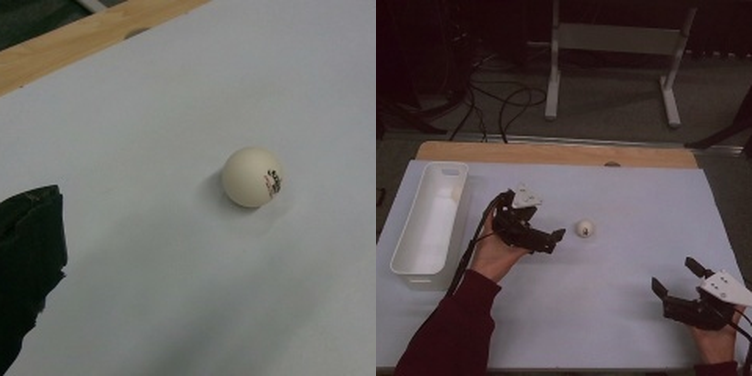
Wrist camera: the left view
the ball seen at x=251, y=177 how wide
In meters, please.
0.039 metres
